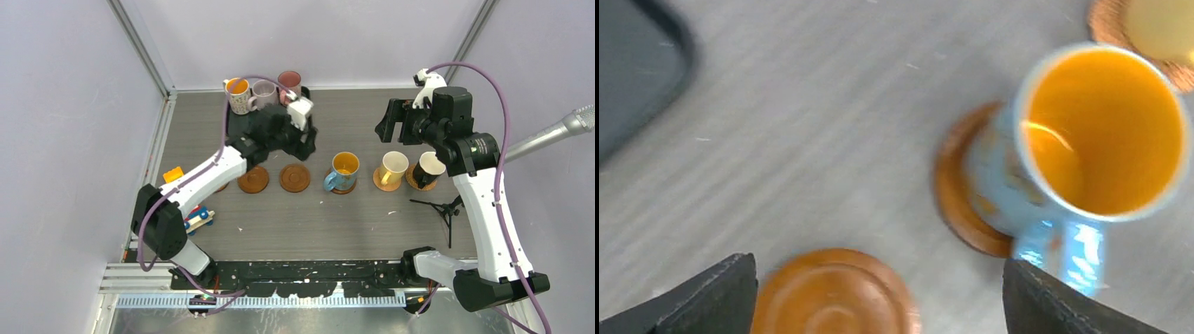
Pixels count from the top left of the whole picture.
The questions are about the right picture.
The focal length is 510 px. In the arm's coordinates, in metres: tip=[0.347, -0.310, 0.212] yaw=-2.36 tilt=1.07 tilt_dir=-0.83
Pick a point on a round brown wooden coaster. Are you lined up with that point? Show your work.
Round brown wooden coaster: at (956, 193)
Where the gripper would land if it went straight down: (859, 289)
Error right in the image ≈ 0.065 m
Error up in the image ≈ 0.064 m
Image right, in the arm's axes = (cos(yaw), sin(yaw)) = (cos(-2.36), sin(-2.36)) = (-0.710, -0.704)
Image up, in the arm's axes = (-sin(yaw), cos(yaw)) = (0.704, -0.710)
Move = error right · image right + error up · image up = 0.065 · (-0.710, -0.704) + 0.064 · (0.704, -0.710) = (-0.001, -0.091) m
Goal = tip + move = (0.347, -0.310) + (-0.001, -0.091) = (0.346, -0.401) m
Distance to move = √((-0.001)² + (-0.091)²) = 0.091 m
Lined up (within 0.02 m)? 0.091 ≥ 0.02, so no
